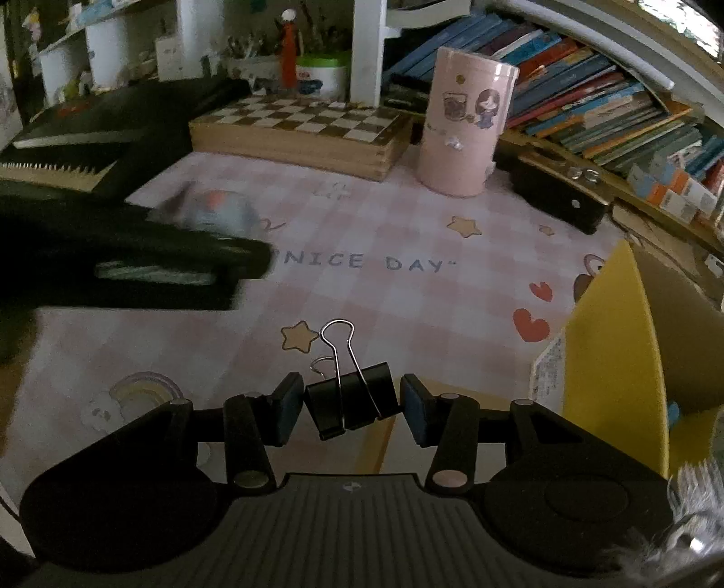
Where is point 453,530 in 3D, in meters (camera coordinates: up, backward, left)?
(-0.036, -0.042, -0.016)

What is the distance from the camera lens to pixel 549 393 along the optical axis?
0.547 feet

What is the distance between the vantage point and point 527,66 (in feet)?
1.216

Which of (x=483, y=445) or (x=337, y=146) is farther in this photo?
(x=337, y=146)

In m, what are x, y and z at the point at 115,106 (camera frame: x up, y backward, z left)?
(0.411, -0.500, 0.496)

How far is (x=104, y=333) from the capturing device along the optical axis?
21.5cm

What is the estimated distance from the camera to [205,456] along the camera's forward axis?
0.548ft

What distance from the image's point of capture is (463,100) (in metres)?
0.279

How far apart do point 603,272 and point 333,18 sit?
72.2 cm

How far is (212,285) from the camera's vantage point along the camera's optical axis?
9.8 centimetres

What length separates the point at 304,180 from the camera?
365mm

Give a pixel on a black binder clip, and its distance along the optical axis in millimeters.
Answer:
(351,400), 135 millimeters

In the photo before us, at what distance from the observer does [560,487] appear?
0.154 feet

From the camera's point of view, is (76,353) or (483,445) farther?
(76,353)

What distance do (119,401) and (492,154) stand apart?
16.40 inches

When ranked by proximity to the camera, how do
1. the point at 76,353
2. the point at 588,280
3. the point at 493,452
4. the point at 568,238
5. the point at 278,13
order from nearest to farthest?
the point at 493,452, the point at 76,353, the point at 588,280, the point at 568,238, the point at 278,13

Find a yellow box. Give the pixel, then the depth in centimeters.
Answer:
(611,335), 11.8 centimeters

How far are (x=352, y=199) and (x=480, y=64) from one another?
19.5cm

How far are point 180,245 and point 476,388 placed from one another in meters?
0.191
